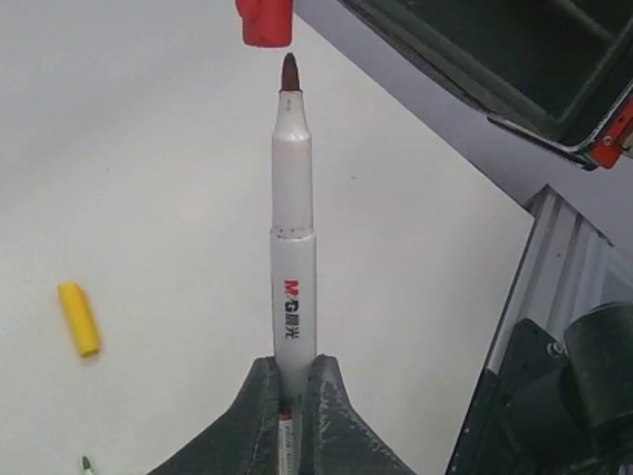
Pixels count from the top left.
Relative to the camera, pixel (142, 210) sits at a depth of 39 cm.
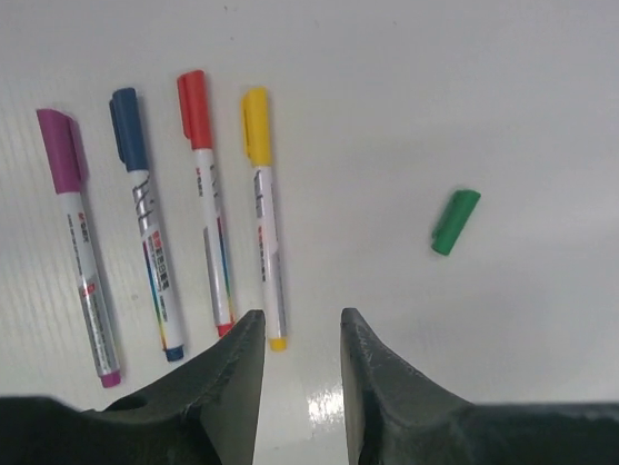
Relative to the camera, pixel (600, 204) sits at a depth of 28 cm.
